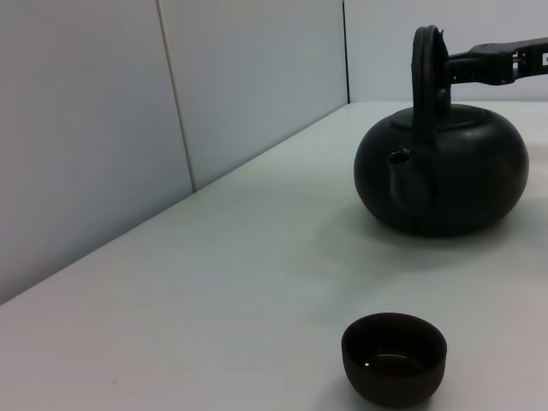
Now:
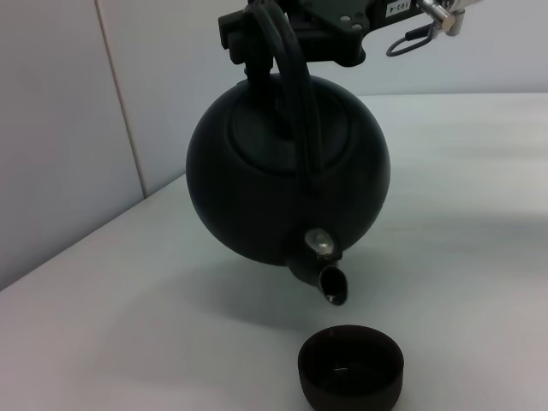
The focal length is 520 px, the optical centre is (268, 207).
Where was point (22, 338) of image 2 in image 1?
[79, 314]
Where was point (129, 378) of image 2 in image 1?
[178, 354]
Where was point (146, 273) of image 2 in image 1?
[195, 260]
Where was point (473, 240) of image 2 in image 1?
[522, 242]
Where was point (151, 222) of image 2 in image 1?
[200, 214]
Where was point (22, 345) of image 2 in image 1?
[79, 320]
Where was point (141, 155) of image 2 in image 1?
[193, 150]
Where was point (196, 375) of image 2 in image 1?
[241, 355]
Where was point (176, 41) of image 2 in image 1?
[230, 42]
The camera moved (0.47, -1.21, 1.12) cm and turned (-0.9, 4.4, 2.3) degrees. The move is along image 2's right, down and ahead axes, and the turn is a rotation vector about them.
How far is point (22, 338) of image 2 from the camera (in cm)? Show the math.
Match in image 1: (79, 314)
Lens distortion: small
Without the rotation = (79, 314) rotated by (0.9, -4.4, -2.3) degrees = (38, 317)
Disparity in y = 317 - 338 = -21 px
Pixels from centre = 317 - 207 = 110 px
Depth = (focal length * move down - pixels from centre * move ahead) / disparity = (520 * (-1.21) - 110 * 1.12) / (-21) = (-629.2 - 123.2) / (-21) = -752.4 / (-21) = 35.8 cm
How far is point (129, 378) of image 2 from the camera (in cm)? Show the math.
Match in image 1: (178, 354)
Lens distortion: small
Without the rotation = (178, 354) rotated by (0.9, -4.4, -2.3) degrees = (143, 352)
Disparity in y = 352 - 378 = -26 px
Pixels from centre = 352 - 207 = 145 px
Depth = (focal length * move down - pixels from centre * move ahead) / disparity = (520 * (-1.21) - 145 * 1.12) / (-26) = (-629.2 - 162.4) / (-26) = -791.6 / (-26) = 30.4 cm
